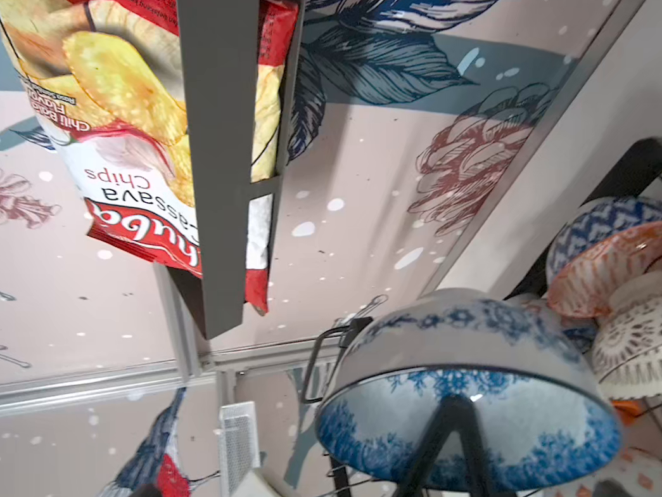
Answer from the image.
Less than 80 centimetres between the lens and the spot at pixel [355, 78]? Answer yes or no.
yes
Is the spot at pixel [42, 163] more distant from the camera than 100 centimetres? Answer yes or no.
no
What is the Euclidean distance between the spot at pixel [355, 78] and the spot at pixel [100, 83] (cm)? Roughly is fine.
It's about 24 centimetres.
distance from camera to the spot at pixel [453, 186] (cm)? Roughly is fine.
Estimated at 58 centimetres.
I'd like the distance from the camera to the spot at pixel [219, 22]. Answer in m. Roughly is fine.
Maybe 0.19 metres.
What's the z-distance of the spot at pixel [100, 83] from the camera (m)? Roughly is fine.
Somewhere near 0.26 metres.
